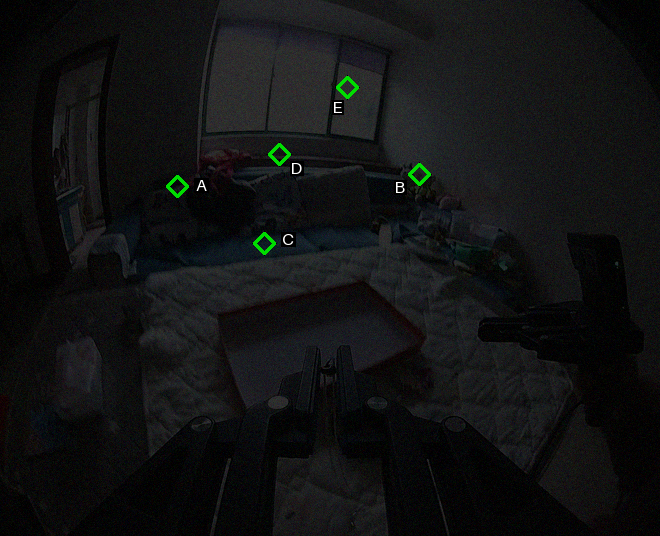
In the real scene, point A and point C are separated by ninety-one centimetres, point to point.
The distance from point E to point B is one hundred fifty-two centimetres.
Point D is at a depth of two hundred fifty-two centimetres.
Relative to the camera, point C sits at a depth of one hundred sixty-four centimetres.
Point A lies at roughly one hundred sixty-three centimetres from the camera.
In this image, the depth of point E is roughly two hundred fifty-three centimetres.
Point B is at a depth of two hundred fifty-eight centimetres.
